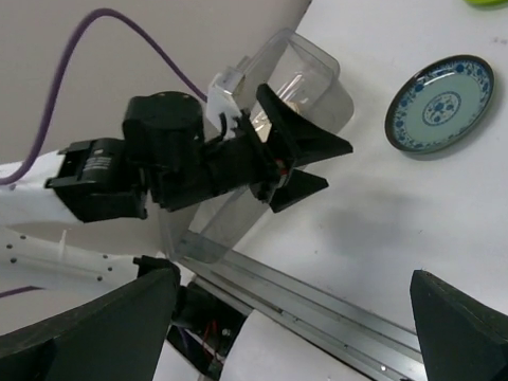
How wide is the plate at <443, 100> from the gripper's point of view?
[1] 15.0 cm
[2] 7.9 cm
Answer: 1
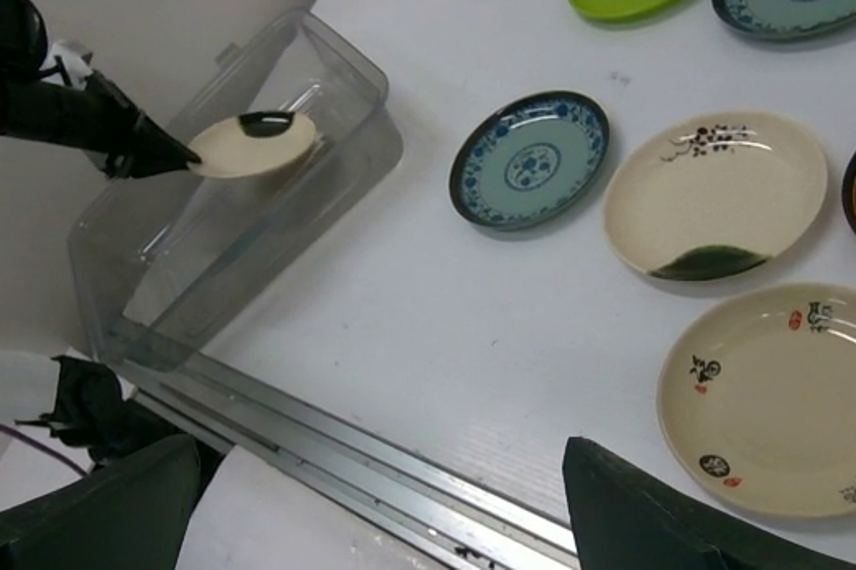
How wide is the blue-white patterned plate at <531, 158> from the gripper's point of view?
[1] 7.6 cm
[2] 14.8 cm
[3] 28.6 cm
Answer: 2
